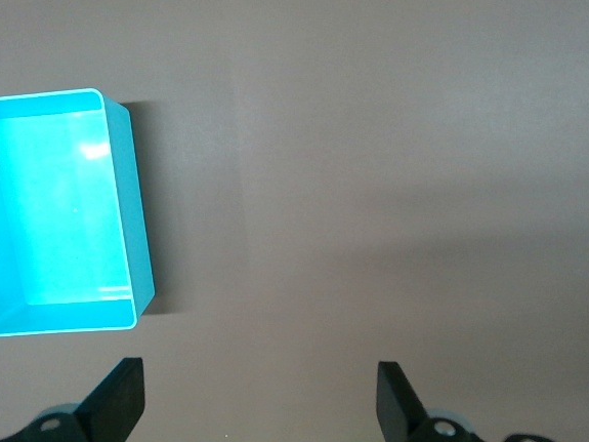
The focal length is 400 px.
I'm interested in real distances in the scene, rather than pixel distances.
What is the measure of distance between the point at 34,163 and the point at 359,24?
0.534 m

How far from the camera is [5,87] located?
23.28 inches

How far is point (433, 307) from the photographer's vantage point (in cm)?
63.4

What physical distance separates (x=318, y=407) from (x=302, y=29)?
0.598 metres

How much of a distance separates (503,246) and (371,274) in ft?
0.682

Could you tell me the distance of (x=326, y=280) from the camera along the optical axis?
0.630 meters

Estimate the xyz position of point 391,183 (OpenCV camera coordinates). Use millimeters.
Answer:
(147, -57, 606)

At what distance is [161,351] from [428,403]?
1.504 ft

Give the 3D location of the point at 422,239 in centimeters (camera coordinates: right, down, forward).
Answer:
(19.8, 2.9, 61.8)

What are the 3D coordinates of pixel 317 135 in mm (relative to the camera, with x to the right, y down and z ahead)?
(33, -126, 596)

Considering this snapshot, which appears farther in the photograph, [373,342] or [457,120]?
[373,342]

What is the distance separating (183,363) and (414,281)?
403 millimetres

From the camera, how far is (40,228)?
62.4 cm

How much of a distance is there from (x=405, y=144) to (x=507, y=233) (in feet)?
0.695

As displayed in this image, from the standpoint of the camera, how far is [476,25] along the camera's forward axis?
0.571 m

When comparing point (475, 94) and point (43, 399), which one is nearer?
point (475, 94)

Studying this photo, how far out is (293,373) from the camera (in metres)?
0.655

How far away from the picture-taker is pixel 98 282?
25.03 inches

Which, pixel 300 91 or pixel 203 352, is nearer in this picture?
pixel 300 91

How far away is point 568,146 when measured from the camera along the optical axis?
23.39 inches

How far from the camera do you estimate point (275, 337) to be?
0.646 m
